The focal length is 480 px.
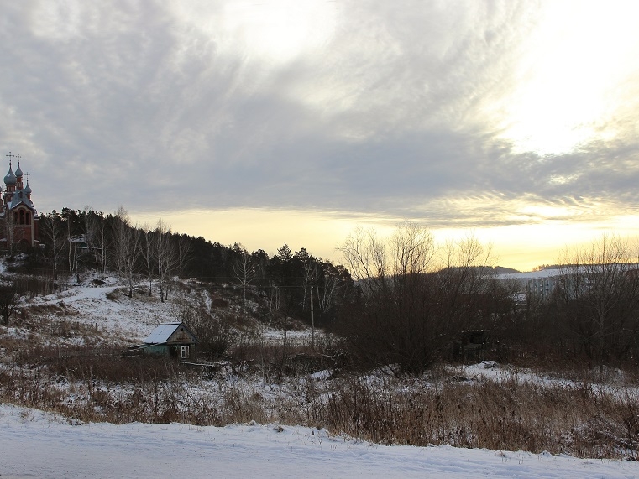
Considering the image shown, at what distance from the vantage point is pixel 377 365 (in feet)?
66.7

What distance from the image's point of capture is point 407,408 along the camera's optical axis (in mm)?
9440

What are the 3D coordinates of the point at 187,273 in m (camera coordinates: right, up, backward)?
(-19.14, -5.02, -68.93)

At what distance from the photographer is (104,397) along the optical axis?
11669 mm

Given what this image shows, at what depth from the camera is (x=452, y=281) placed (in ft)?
78.4

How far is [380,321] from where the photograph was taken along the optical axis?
1970 cm

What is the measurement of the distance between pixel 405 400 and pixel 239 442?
16.6ft

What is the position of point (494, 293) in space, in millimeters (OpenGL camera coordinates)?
(13439, -4157, -37729)

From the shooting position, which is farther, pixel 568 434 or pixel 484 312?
pixel 484 312

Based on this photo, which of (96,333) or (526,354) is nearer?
(526,354)

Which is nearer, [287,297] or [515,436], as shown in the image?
[515,436]

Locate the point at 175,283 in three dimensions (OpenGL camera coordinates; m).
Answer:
(-17.71, -5.37, -58.14)

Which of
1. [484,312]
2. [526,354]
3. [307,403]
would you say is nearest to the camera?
[307,403]

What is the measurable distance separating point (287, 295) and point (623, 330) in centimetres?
4329

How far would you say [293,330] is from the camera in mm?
54386

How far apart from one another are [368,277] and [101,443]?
18.3 meters

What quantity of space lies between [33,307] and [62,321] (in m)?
2.84

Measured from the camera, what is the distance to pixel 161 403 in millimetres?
10957

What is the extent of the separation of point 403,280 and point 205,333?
12.1 m

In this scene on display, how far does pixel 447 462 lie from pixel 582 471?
4.79 ft

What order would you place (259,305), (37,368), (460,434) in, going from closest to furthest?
(460,434)
(37,368)
(259,305)

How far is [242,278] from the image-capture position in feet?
215

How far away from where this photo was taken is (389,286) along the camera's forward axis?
21.1 metres
